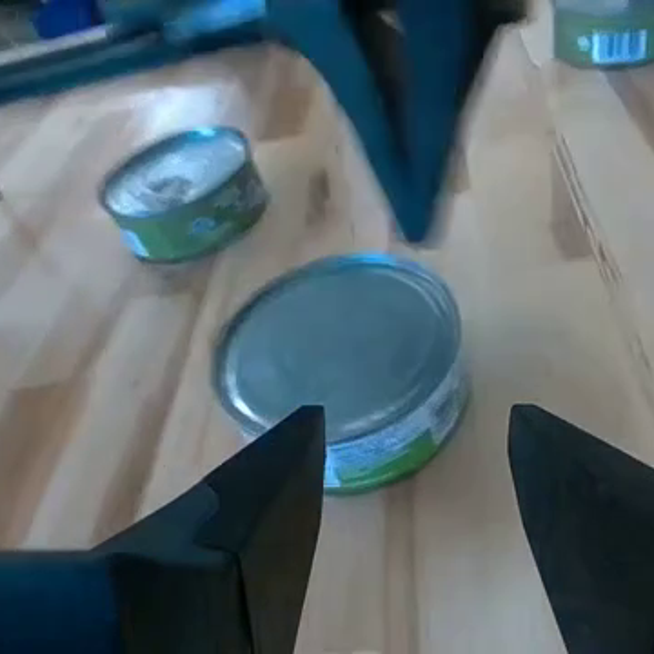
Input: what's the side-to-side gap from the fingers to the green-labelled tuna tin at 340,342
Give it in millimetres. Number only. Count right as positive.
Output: -20
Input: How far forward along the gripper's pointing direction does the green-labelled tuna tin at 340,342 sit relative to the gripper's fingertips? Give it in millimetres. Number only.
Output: 79
